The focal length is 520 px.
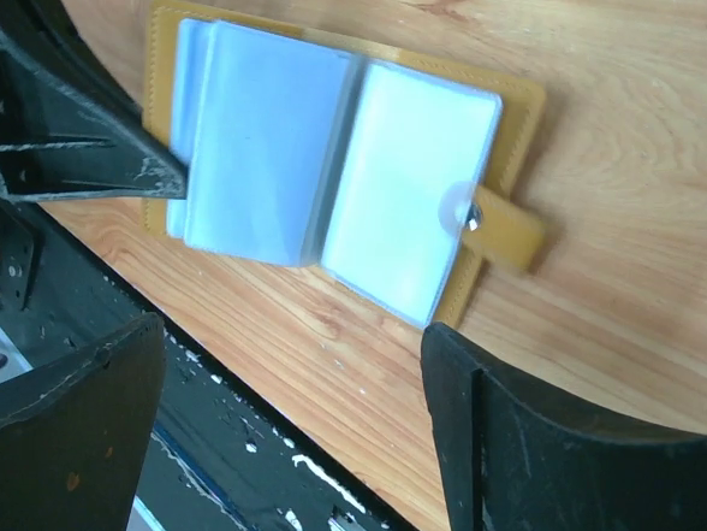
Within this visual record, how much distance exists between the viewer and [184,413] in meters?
0.307

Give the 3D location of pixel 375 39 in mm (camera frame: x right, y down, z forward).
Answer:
(9, -97, 221)

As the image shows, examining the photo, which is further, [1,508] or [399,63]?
[399,63]

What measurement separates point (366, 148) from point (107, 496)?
0.481ft

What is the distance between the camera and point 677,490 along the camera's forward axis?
0.050 m

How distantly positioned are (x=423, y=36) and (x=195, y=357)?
0.691 ft

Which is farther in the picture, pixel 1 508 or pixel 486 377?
pixel 486 377

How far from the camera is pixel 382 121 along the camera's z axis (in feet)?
0.641

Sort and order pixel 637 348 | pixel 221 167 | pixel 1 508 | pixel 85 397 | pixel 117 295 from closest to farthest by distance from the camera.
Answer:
pixel 1 508
pixel 85 397
pixel 637 348
pixel 221 167
pixel 117 295

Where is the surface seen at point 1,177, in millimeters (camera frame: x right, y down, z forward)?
(-148, -37, 204)

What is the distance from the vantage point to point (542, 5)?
18.6 centimetres

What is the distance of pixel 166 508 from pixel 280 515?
3.73 inches

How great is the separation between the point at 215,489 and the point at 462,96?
24.9 cm

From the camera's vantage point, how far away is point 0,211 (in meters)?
0.401

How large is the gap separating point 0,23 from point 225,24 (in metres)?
0.083

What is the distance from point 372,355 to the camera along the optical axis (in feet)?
0.764

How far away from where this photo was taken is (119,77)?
1.051 ft

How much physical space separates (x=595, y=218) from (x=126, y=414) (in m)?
0.159

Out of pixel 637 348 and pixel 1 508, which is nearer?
pixel 1 508

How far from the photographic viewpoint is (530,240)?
182 millimetres

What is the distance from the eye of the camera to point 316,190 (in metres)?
0.212

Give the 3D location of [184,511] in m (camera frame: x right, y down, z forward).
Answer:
(-0.103, 0.150, 0.307)

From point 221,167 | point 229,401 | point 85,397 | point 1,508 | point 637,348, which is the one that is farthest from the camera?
point 229,401
